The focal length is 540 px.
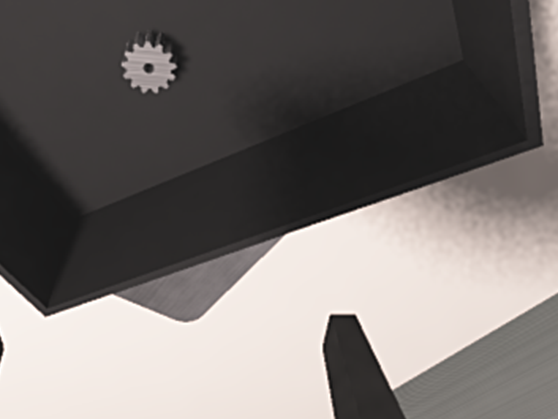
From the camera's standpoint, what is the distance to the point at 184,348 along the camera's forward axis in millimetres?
448

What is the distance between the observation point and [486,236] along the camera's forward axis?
391 mm

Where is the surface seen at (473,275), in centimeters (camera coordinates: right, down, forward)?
(14.0, 4.9, 41.6)

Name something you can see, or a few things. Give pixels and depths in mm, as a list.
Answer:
- gear (149, 60): 264 mm
- bin (196, 160): 323 mm

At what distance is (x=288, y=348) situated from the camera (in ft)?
1.503

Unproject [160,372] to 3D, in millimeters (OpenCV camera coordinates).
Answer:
(-106, 146, 468)

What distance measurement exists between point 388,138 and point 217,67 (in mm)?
95

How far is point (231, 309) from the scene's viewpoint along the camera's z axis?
1.376 ft

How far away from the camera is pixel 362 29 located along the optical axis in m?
0.284

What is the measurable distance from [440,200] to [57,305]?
0.810 ft

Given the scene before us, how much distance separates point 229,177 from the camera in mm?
306

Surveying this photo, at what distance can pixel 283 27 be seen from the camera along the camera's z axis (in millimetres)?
278

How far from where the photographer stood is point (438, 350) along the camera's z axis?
0.474 m
